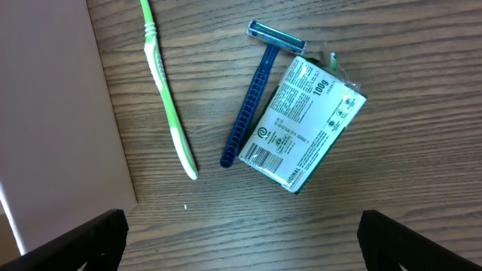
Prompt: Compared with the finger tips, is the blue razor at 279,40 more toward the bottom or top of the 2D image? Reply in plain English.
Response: The blue razor at 279,40 is nearer the top of the 2D image than the finger tips.

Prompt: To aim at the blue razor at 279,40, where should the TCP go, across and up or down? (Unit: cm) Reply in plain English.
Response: Needs 2.8 cm to the right and 6.0 cm up to point at the blue razor.

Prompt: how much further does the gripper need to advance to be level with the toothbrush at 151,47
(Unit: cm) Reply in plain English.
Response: Estimated 12.7 cm.

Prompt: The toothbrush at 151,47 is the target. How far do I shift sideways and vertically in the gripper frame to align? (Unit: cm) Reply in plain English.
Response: The sideways and vertical offset from the gripper's axis to the toothbrush at 151,47 is 6.8 cm to the left and 5.4 cm up.

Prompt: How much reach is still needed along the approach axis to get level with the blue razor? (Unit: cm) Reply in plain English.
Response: 11.2 cm or so.

